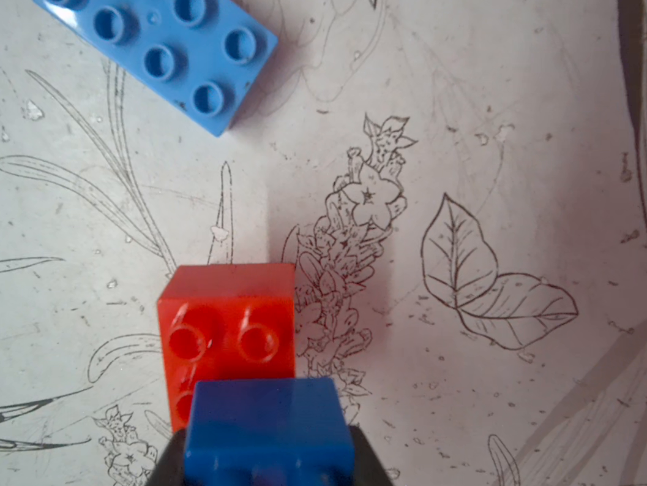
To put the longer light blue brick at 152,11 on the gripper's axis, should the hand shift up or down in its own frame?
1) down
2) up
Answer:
2
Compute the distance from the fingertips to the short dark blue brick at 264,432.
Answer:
1.9 cm.
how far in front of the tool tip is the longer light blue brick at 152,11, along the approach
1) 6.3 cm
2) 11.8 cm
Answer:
1
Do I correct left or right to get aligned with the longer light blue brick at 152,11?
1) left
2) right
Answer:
1
